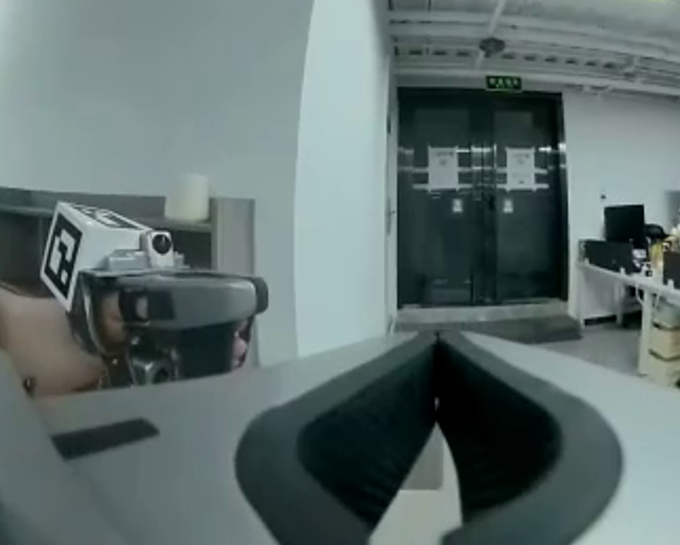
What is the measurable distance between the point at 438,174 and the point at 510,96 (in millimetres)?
1260

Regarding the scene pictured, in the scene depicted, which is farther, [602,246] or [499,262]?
[499,262]

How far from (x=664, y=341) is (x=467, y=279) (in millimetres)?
2008

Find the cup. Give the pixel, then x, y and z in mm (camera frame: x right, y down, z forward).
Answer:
(189, 195), at (-305, -138, 631)

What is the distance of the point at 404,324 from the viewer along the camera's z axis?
345.5 cm

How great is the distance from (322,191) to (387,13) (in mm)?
1863

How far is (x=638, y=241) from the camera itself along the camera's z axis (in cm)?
188.4

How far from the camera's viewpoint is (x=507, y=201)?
3.06 m

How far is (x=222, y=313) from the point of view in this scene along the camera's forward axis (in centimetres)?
25.5

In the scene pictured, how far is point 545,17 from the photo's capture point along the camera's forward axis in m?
1.56

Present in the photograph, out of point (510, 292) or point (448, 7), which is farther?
point (510, 292)

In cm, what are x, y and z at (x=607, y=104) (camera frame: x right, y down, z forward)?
(302.7, -179.3, 244.3)

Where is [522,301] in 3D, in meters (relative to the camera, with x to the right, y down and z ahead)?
(1.969, 0.411, 3.229)

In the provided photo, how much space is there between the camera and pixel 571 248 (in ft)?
9.47

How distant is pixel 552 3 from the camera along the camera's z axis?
1391mm

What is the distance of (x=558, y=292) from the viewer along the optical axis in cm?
310.2

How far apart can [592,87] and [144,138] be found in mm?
4072

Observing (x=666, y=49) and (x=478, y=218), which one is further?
(x=478, y=218)
